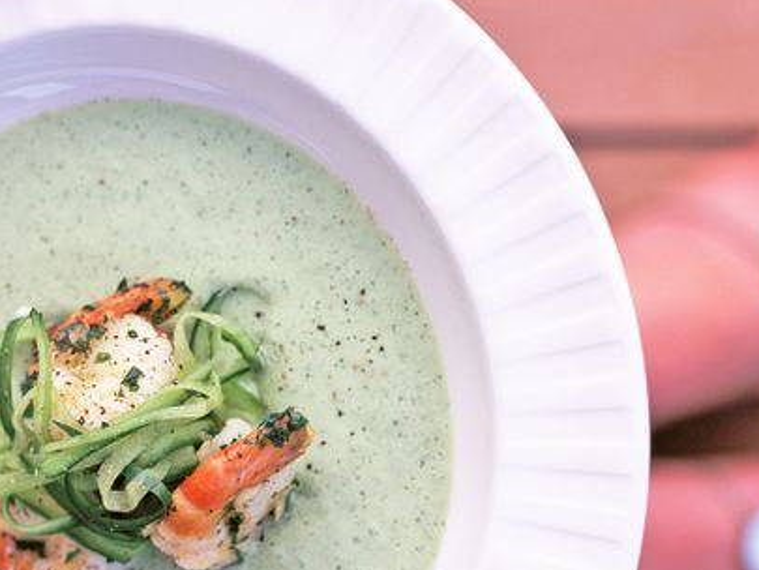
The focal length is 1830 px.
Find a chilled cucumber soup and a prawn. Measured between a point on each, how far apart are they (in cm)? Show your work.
Chilled cucumber soup: at (72, 259), depth ≈ 43.1 cm
Prawn: at (233, 492), depth ≈ 39.7 cm
Difference across the image ≈ 6.5 cm
Depth difference = 43.1 − 39.7 = 3.4 cm
Distance = √(difference across the image² + depth difference²) = √(6.5² + 3.4²) = 7.3 cm
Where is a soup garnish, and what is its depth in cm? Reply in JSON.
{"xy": [128, 443], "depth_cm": 41.1}
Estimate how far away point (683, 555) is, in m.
0.505
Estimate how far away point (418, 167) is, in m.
0.396
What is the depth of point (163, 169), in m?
0.426
